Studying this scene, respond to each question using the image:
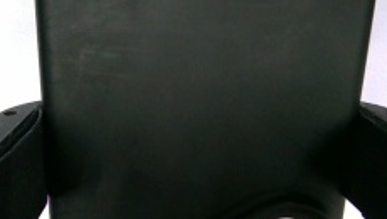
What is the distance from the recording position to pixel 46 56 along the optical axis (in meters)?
0.07

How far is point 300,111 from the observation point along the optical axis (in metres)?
0.08

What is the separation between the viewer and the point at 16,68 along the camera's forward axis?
19.0cm

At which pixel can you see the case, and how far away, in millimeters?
[204,69], 76 millimeters

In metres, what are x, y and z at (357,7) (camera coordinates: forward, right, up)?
(0.079, 0.034, 0.021)

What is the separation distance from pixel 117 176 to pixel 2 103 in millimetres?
143

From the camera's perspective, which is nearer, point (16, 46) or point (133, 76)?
point (133, 76)

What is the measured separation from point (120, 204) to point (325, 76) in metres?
0.05

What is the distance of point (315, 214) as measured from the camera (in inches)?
3.46

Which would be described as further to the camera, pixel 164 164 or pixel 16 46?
pixel 16 46

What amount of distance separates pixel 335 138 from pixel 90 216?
2.33 inches

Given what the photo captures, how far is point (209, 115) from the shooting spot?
0.08 m

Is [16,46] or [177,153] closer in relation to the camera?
[177,153]

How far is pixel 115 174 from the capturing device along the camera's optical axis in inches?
3.15

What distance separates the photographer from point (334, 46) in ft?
0.26

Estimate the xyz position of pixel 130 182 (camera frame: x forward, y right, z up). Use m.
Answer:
(0.081, -0.014, -0.016)

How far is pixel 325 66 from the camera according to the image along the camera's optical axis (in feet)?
0.26
